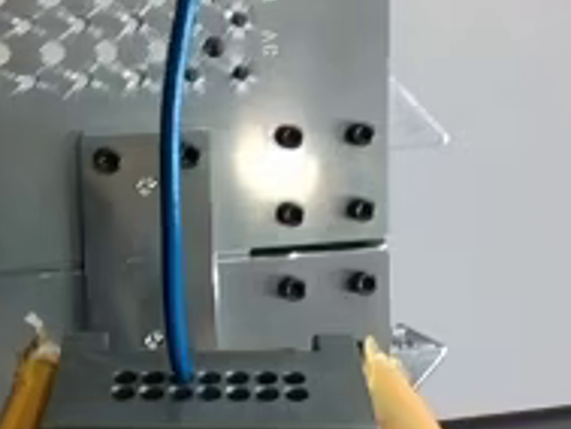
<question>what is distance of the spot at x=451, y=98 to the camera</question>
<answer>~42.5 cm</answer>
<question>how far away is the spot at x=493, y=182 from the spot at x=442, y=188</question>
<answer>~2.5 cm</answer>
<question>Which one is closer to the lens, the spot at x=442, y=188 or the spot at x=255, y=143, in this image?</question>
<answer>The spot at x=255, y=143</answer>
<question>Identify the one closer to the camera: the spot at x=376, y=10 or the spot at x=493, y=182.</question>
<answer>The spot at x=376, y=10</answer>
<question>In this picture, how far from the camera is the spot at x=478, y=161?</question>
<answer>~43.2 cm</answer>
